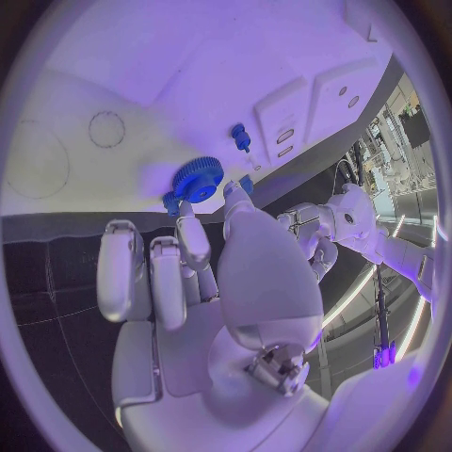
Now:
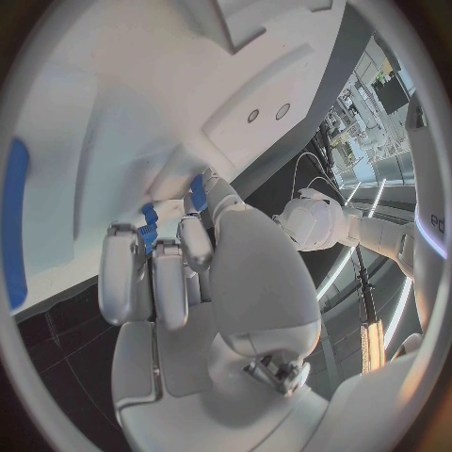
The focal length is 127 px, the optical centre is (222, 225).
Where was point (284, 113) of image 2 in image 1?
[352, 105]
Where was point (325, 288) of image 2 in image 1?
[332, 315]
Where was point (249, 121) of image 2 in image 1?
[338, 94]
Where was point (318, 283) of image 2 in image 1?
[330, 306]
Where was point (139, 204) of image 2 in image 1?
[238, 116]
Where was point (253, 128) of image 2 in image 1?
[335, 104]
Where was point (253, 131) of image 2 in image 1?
[334, 107]
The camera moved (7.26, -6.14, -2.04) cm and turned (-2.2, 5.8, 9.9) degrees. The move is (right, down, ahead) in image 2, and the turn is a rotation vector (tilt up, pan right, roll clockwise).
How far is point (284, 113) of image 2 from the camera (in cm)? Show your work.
Match in image 1: (352, 105)
Lens distortion: too large to triangulate
Estimated depth ≈ 12.0 cm
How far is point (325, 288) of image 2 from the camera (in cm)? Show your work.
Match in image 1: (332, 315)
Lens distortion: too large to triangulate
Estimated depth ≈ 171.4 cm
